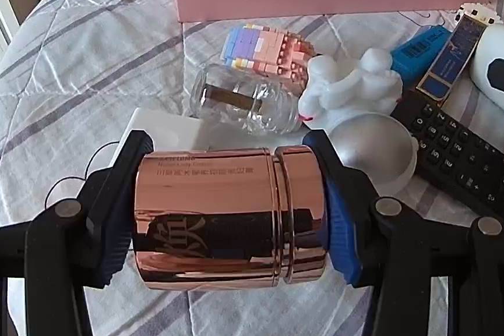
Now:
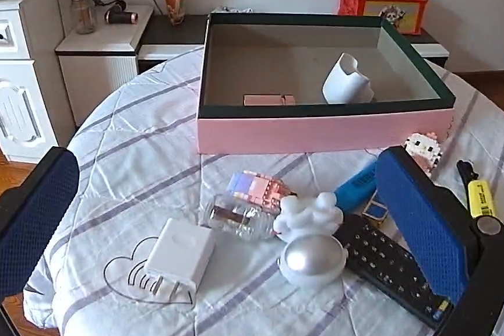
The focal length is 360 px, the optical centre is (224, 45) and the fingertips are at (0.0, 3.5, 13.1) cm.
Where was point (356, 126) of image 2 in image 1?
out of view
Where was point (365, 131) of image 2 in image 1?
out of view
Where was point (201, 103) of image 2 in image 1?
out of view
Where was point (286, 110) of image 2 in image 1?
out of view
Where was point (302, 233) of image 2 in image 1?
[346, 116]
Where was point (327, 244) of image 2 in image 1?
[389, 129]
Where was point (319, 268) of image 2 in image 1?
[387, 164]
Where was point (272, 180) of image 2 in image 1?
[288, 35]
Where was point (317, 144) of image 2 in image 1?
[338, 1]
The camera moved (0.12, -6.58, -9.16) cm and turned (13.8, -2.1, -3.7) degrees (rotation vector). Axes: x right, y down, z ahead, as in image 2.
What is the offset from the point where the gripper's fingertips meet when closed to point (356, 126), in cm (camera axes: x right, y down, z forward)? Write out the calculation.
Match in image 1: out of view, so can't triangulate
Depth ~ 34.2 cm
Right of the camera ~ 13.5 cm
Down from the camera ~ 8.2 cm
From the fingertips = (right, down, depth) - fingertips = (13.5, 8.2, 34.2) - (0.0, 3.5, 13.1) = (13.5, 4.7, 21.1) cm
Would closing now pinch that exact spot? no
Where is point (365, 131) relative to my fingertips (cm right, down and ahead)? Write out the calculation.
Match in image 1: out of view, so can't triangulate
Depth ~ 34.5 cm
Right of the camera ~ 14.6 cm
Down from the camera ~ 8.9 cm
From the fingertips = (right, down, depth) - fingertips = (14.6, 8.9, 34.5) - (0.0, 3.5, 13.1) = (14.6, 5.4, 21.4) cm
Would closing now pinch that exact spot? no
